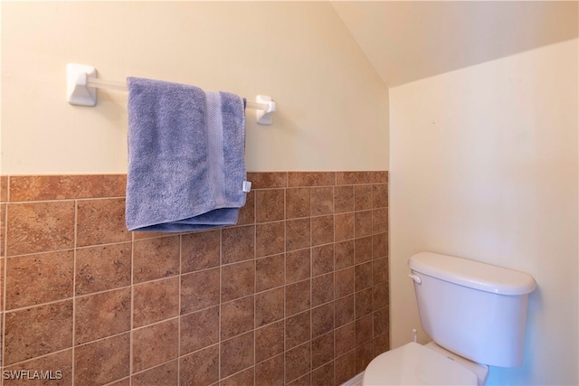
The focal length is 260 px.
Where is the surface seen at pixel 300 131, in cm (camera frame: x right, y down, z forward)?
(5, -27, 114)

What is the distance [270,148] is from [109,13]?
2.07ft

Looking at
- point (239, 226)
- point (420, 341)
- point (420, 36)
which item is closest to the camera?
point (239, 226)

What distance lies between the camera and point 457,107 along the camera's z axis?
1.24 m

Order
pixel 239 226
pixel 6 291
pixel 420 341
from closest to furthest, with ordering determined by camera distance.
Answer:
pixel 6 291 < pixel 239 226 < pixel 420 341

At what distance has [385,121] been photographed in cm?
151

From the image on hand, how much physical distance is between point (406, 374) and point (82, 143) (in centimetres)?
127

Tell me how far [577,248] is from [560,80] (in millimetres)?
624

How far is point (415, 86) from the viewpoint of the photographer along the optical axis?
1394 millimetres

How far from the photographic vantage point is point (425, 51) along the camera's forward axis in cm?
122

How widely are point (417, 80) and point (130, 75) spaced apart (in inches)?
52.3

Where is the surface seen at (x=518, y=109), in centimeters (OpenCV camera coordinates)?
(94, -34, 106)

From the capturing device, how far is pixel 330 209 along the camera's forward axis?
4.08ft

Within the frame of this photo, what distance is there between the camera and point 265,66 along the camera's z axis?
3.41 feet

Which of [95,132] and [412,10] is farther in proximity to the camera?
[412,10]

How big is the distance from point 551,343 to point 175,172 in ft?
4.92

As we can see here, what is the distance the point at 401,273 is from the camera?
1477 millimetres

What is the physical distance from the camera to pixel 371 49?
1350mm

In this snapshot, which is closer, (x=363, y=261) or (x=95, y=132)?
(x=95, y=132)

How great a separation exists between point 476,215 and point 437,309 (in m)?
0.46

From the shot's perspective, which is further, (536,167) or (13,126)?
(536,167)

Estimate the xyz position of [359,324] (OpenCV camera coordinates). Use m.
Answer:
(0.37, 0.69, 1.36)

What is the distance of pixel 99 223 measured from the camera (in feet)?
2.40
